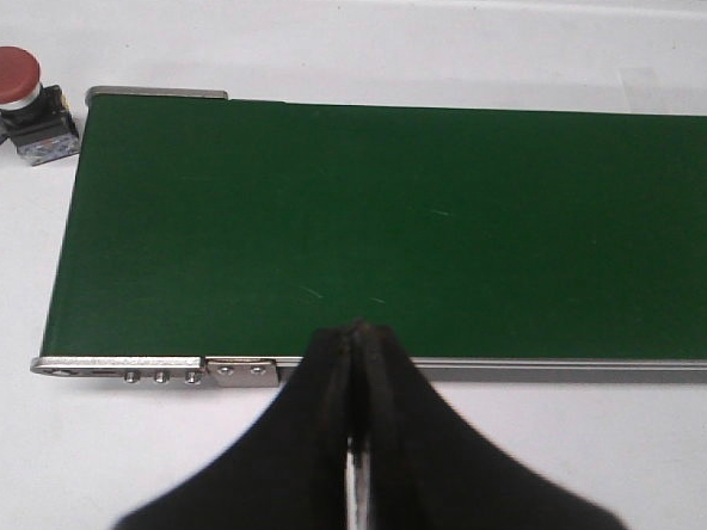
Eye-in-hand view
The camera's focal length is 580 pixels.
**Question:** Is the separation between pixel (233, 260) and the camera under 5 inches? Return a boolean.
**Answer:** False

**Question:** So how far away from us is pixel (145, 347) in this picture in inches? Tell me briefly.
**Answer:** It's about 11.1 inches away.

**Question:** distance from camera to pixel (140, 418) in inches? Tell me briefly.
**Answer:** Estimated at 13.3 inches.

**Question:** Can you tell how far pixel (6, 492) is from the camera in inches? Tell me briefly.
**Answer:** Roughly 12.5 inches from the viewpoint.

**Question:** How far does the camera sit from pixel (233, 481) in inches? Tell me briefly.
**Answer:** I'd estimate 2.6 inches.

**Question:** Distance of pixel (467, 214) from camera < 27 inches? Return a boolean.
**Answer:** True

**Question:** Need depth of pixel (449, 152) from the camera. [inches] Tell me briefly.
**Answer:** Looks like 13.2 inches.

